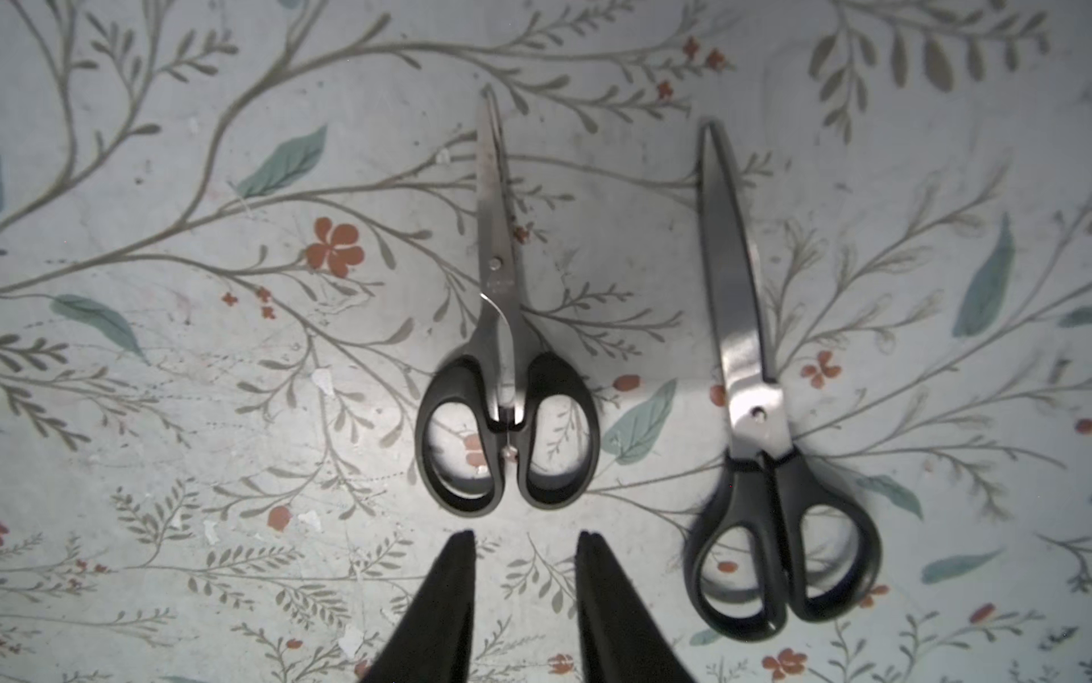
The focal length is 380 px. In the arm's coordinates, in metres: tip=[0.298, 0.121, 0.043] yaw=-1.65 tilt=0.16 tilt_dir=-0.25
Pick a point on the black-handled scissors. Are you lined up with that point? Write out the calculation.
Black-handled scissors: pixel (768, 489)
Spot straight below the gripper: (529, 461)
Offset right in the image ≈ 0.079 m
Offset up in the image ≈ -0.007 m
Image right, in the arm's axes = (cos(yaw), sin(yaw)) = (cos(-1.65), sin(-1.65)) = (-0.079, -0.997)
Image up, in the arm's axes = (-sin(yaw), cos(yaw)) = (0.997, -0.079)
Move = offset right × image right + offset up × image up = 0.079 × (-0.079, -0.997) + (-0.007) × (0.997, -0.079) = (-0.013, -0.078) m
Goal = tip + move = (0.298, 0.121) + (-0.013, -0.078) = (0.285, 0.043) m
Length of the move = √((-0.013)² + (-0.078)²) = 0.079 m
Lined up (within 0.02 m)? 0.079 ≥ 0.02, so no
